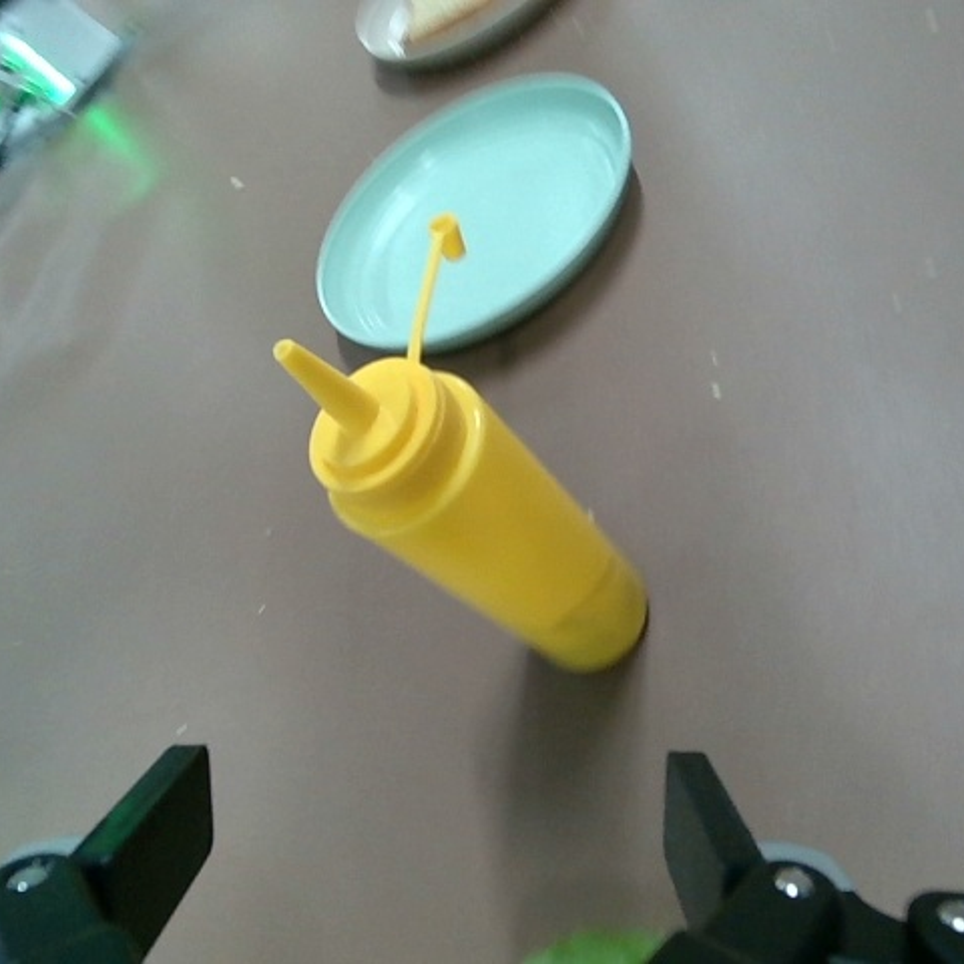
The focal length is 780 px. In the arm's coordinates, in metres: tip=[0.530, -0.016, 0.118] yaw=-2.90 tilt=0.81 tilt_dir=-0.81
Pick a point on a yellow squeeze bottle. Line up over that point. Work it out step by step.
Yellow squeeze bottle: pixel (418, 462)
Where the gripper would land: (633, 838)
Error right in the image ≈ 0.007 m, after correcting for the viewing angle (in raw pixels, the point is left of the landing spot)
Error up in the image ≈ 0.061 m
Image right, in the arm's axes = (cos(yaw), sin(yaw)) = (cos(-2.90), sin(-2.90)) = (-0.971, -0.239)
Image up, in the arm's axes = (-sin(yaw), cos(yaw)) = (0.239, -0.971)
Move = error right · image right + error up · image up = 0.007 · (-0.971, -0.239) + 0.061 · (0.239, -0.971) = (0.008, -0.061) m
Target = tip + move = (0.530, -0.016) + (0.008, -0.061) = (0.538, -0.077) m
Distance to move = √(0.008² + (-0.061)²) = 0.062 m
Lined up before the move (within 0.02 m)? 0.062 ≥ 0.02, so no
